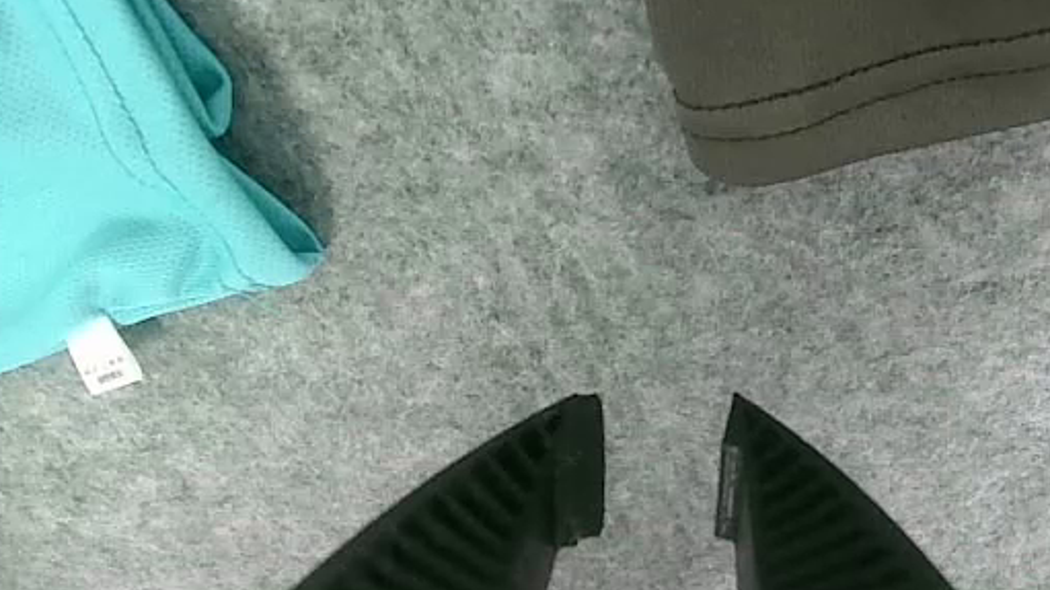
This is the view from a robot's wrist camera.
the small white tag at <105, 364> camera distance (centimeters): 20.2
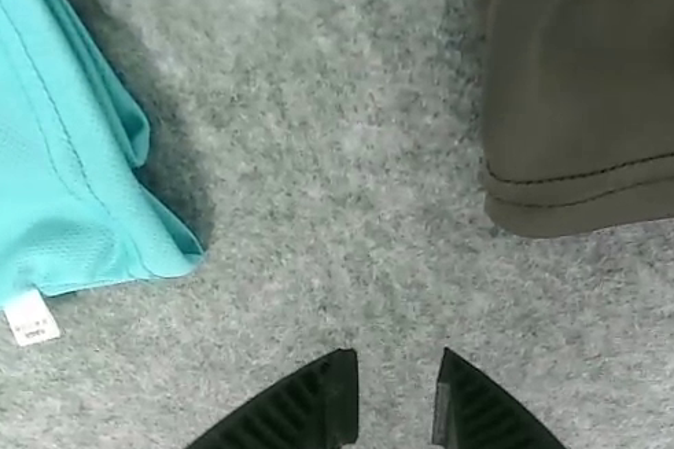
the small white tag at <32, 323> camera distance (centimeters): 18.3
